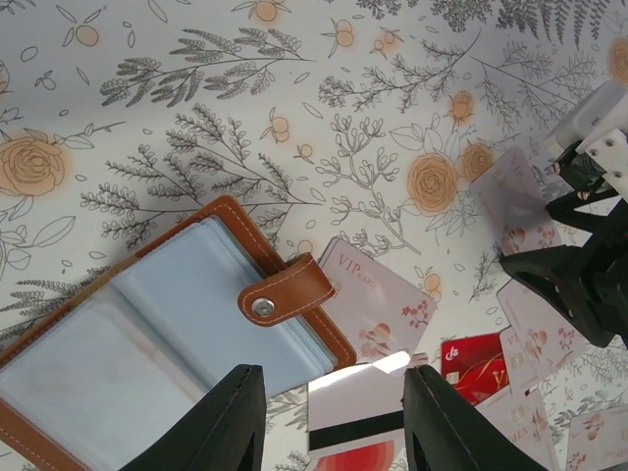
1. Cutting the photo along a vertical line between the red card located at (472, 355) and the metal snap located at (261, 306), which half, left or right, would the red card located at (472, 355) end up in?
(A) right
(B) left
A
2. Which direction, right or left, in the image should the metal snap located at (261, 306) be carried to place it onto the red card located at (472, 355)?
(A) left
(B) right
B
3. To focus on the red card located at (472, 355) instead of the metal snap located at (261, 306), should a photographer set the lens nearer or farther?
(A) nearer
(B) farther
B
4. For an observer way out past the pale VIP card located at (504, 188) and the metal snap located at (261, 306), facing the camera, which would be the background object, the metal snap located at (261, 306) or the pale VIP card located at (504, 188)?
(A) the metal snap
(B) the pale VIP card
A
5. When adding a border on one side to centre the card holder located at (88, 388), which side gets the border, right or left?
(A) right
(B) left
B
